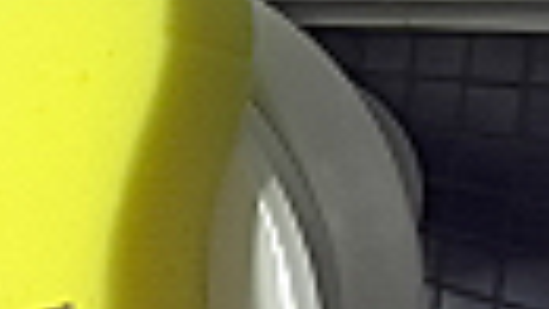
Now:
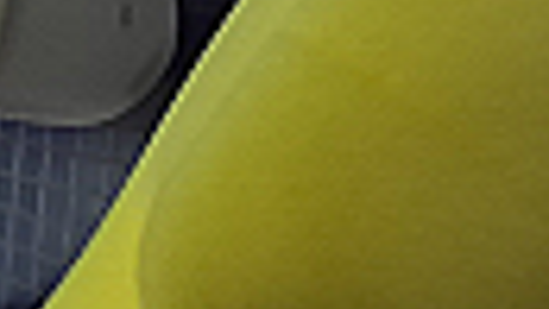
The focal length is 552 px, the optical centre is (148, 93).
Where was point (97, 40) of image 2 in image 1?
hidden
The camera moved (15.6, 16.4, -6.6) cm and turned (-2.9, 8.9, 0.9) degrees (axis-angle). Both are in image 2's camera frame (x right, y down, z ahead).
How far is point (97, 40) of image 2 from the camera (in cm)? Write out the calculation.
Match in image 1: hidden, so can't triangulate
Depth by eye ≈ 58.1 cm
